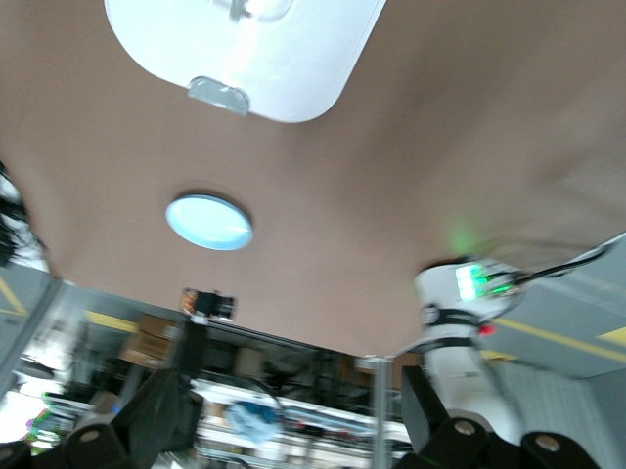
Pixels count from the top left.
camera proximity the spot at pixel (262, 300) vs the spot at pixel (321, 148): spot at pixel (321, 148)
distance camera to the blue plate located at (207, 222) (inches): 34.3
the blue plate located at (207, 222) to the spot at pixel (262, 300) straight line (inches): 15.5
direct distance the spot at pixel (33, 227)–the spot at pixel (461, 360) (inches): 43.2
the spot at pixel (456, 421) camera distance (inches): 4.2
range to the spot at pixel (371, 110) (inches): 23.1
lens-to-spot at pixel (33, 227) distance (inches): 39.1
